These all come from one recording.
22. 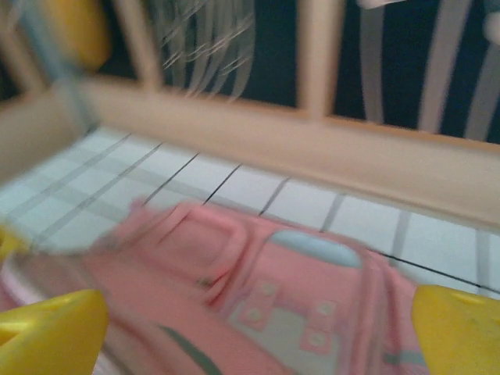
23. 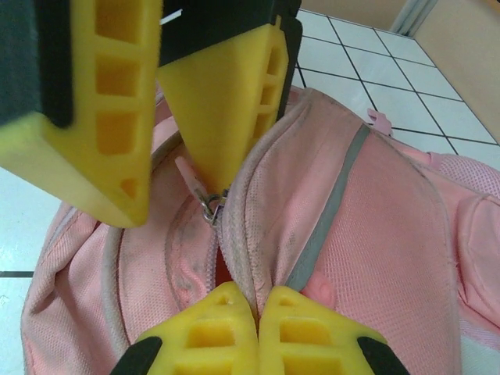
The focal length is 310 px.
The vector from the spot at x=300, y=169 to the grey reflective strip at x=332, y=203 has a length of one inch.
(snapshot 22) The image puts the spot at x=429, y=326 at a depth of three inches.
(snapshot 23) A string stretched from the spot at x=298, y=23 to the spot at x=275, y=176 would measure two inches.
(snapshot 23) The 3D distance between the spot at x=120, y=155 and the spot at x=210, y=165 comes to two inches.
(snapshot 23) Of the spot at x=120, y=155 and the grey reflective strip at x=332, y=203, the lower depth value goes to the spot at x=120, y=155.
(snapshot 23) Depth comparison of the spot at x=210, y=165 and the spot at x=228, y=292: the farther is the spot at x=210, y=165.
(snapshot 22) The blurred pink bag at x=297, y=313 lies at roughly eleven inches from the camera.
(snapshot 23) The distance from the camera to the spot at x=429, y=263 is seven inches.
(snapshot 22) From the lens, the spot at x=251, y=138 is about twenty-three inches away.
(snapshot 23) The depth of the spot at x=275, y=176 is five inches.
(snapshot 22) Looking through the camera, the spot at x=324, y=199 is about twenty inches away.
